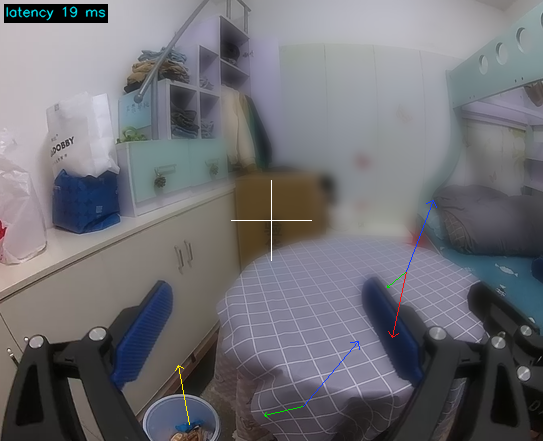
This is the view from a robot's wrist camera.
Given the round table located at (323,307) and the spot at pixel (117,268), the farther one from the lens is the spot at pixel (117,268).
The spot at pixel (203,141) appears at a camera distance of 1221 mm.
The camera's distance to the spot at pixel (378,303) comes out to 95 mm.
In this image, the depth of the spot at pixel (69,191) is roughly 641 mm.
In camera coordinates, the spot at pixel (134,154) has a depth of 807 mm.
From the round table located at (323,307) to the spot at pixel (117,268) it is 620 mm.
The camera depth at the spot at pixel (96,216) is 716 mm.
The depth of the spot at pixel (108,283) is 621 mm.
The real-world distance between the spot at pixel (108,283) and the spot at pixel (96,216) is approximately 259 mm.
